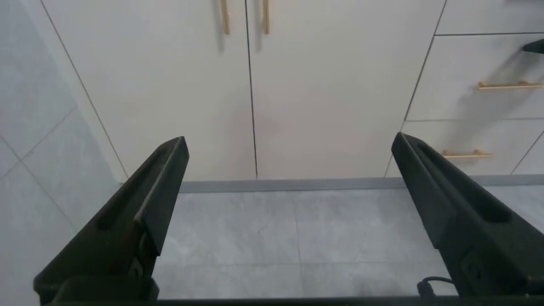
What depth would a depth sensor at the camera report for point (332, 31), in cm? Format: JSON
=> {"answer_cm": 57}
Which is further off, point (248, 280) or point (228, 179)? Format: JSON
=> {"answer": "point (228, 179)"}
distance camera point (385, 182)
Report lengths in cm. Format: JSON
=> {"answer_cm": 96}
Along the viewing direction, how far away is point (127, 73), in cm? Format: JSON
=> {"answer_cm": 62}
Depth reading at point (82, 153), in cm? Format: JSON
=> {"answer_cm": 67}
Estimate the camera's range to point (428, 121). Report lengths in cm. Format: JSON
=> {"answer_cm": 73}
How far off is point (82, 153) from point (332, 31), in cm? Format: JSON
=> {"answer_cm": 66}
